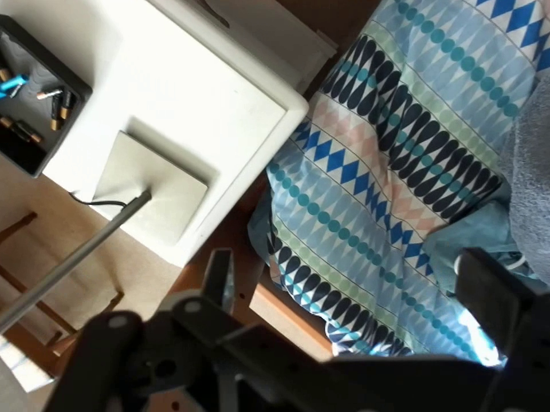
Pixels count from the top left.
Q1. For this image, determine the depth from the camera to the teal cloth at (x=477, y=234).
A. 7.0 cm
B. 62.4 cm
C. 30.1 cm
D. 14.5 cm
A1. B.

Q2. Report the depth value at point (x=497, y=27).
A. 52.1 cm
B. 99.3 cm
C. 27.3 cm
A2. A.

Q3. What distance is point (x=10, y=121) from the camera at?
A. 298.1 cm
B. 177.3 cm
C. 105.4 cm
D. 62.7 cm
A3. D.

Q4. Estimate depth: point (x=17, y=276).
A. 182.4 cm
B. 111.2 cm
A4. A.

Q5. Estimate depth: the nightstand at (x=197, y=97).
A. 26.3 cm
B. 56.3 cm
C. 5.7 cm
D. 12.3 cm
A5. B.

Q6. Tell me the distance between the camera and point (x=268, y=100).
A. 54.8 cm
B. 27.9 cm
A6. A.

